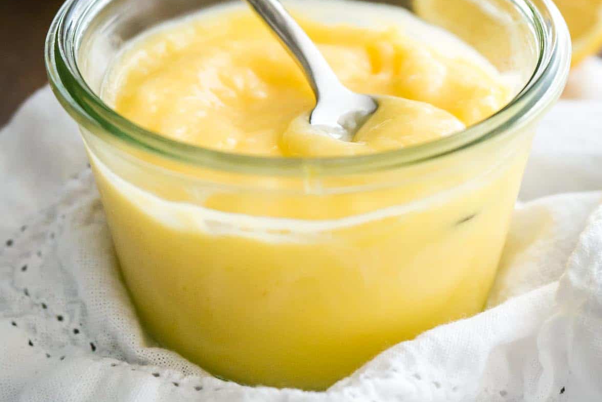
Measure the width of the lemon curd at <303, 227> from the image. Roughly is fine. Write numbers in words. Seventy-seven millimetres
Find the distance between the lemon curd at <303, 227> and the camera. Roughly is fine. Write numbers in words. Two hundred eighty-six millimetres
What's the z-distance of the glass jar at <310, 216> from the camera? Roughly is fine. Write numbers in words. Two hundred eighty-five millimetres
